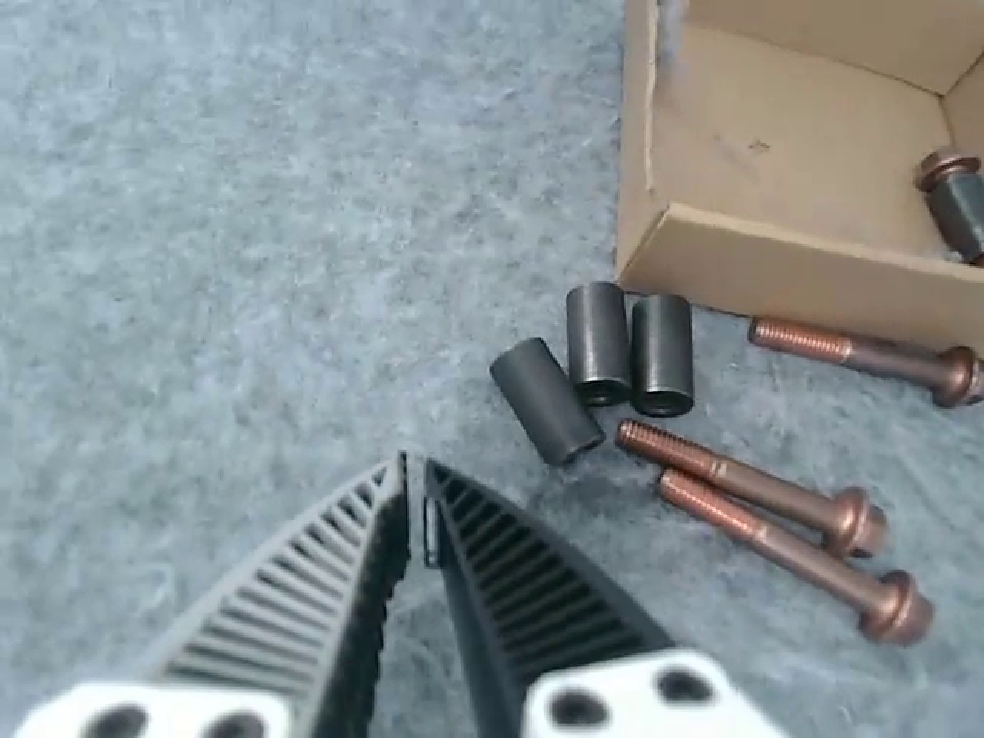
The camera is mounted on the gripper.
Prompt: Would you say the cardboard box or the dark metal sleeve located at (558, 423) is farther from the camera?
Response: The cardboard box.

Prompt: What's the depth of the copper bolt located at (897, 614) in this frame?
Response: 6.9 inches.

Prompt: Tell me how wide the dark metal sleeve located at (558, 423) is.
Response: 0.6 inches.

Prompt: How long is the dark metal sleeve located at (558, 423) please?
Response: 1.3 inches.

